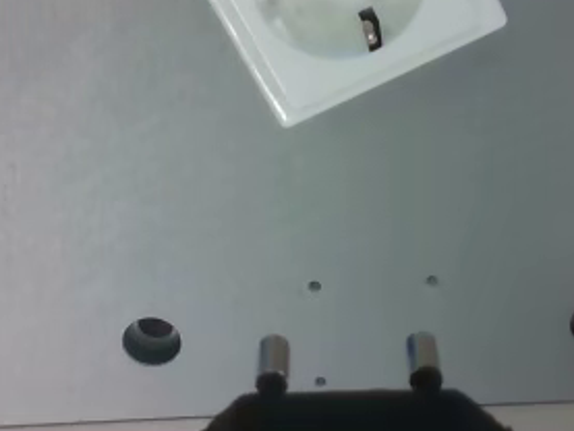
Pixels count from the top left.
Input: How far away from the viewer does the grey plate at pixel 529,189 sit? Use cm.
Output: 36.9 cm
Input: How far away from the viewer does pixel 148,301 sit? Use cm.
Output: 39.2 cm
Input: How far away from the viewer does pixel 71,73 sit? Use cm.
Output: 35.5 cm
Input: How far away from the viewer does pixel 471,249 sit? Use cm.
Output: 38.0 cm
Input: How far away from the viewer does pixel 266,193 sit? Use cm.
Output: 37.2 cm
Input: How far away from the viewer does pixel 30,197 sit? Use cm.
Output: 37.5 cm
